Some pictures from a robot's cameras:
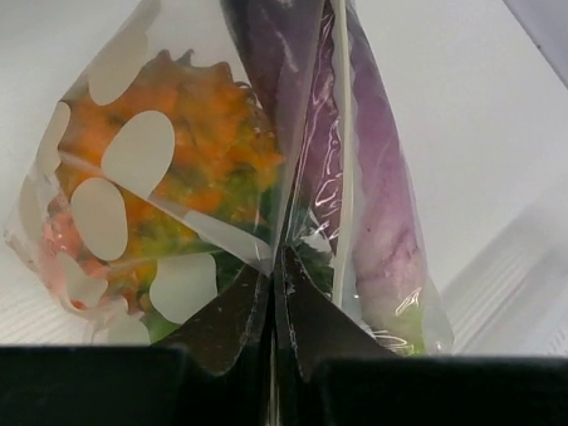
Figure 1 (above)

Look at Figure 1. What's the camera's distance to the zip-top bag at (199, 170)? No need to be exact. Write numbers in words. five inches
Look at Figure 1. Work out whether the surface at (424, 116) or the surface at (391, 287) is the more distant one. the surface at (424, 116)
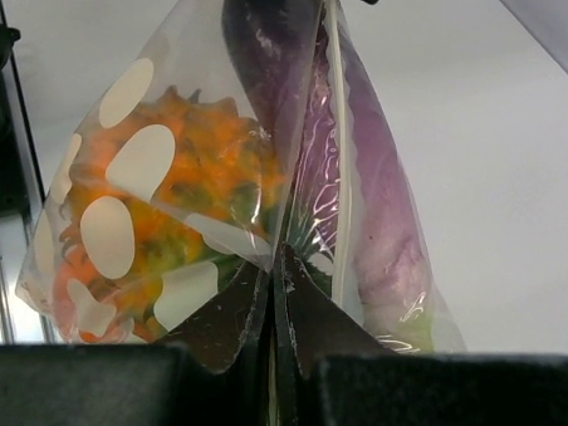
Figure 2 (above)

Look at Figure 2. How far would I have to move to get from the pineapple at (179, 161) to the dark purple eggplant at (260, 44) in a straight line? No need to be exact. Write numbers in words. two inches
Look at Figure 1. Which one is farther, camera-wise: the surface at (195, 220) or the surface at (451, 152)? the surface at (451, 152)
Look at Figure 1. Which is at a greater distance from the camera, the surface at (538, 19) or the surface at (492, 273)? the surface at (538, 19)
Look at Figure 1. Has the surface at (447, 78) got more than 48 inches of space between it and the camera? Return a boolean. false
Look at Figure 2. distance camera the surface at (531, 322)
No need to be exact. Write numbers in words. nineteen inches
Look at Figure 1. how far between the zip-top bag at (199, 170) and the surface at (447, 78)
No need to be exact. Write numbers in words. nineteen inches
